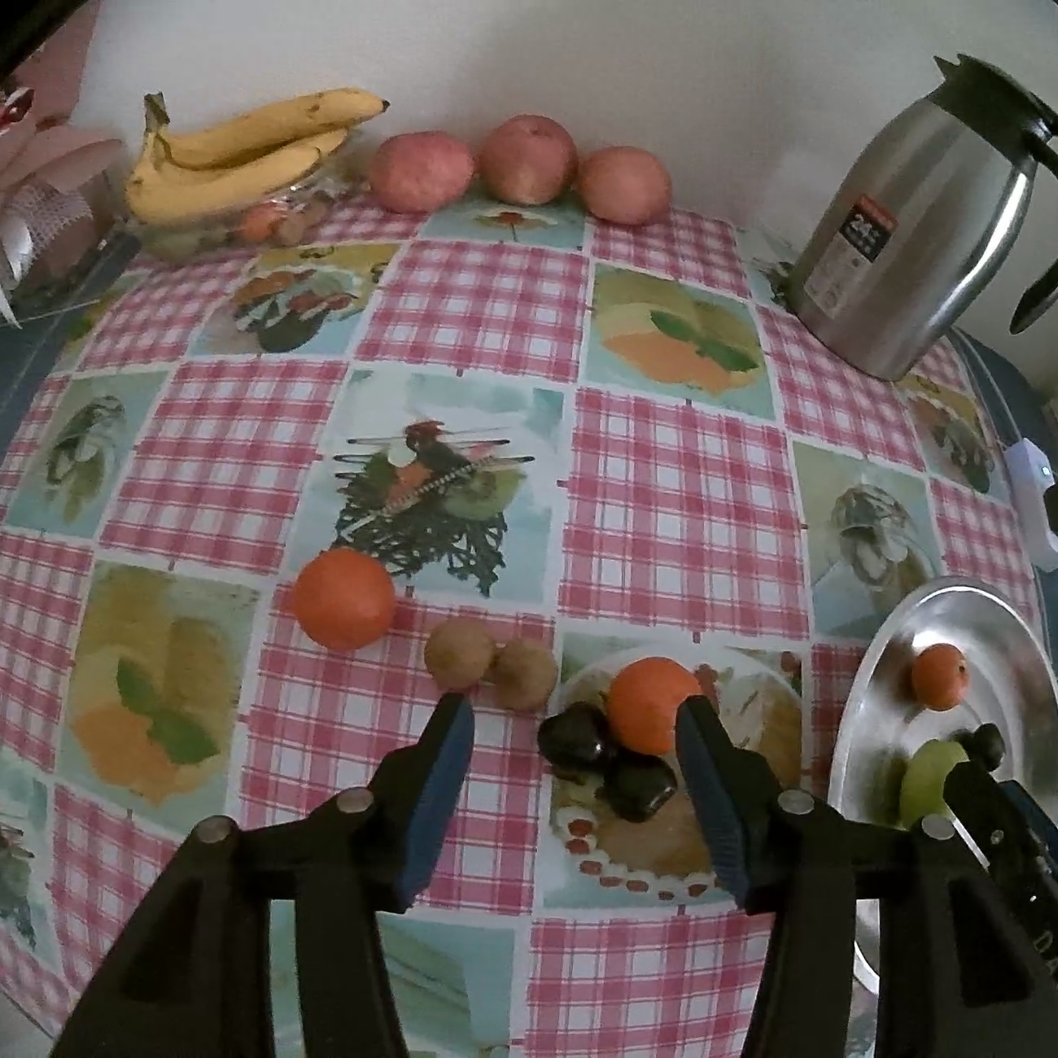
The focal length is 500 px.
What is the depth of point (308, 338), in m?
0.233
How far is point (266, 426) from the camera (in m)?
0.211
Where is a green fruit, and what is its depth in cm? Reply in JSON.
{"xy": [929, 769], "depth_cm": 17.7}
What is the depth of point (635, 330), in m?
0.267
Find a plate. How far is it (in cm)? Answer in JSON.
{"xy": [933, 611], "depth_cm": 21.4}
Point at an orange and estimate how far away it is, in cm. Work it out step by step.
Location: (644, 699)
Endpoints: (627, 748), (670, 659)
Size in pixels = √((670 − 627)² + (748 − 659)²) = 99 px
Real size ≈ 3.5 cm
Distance = focal length × real size ÷ size in pixels = 500 × 3.5 ÷ 99 = 17.7 cm
